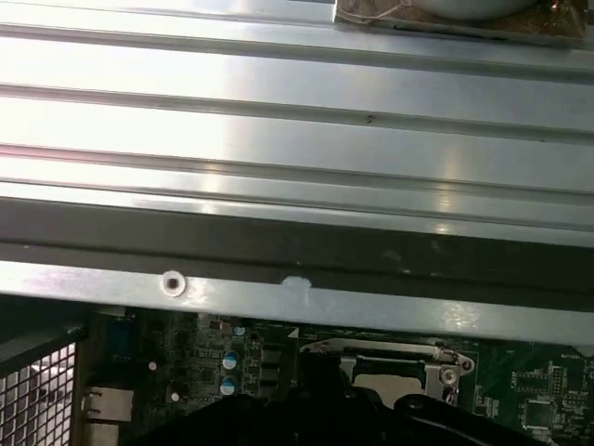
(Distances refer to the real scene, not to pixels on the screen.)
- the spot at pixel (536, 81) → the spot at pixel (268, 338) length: 23.9 centimeters
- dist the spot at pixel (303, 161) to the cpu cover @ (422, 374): 14.7 centimeters
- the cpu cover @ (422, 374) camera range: 21.0 centimeters
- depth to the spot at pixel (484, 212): 23.8 centimeters
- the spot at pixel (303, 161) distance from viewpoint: 24.0 centimeters
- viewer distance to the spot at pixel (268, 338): 21.7 centimeters
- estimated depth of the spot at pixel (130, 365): 21.1 centimeters
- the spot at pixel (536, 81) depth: 23.9 centimeters
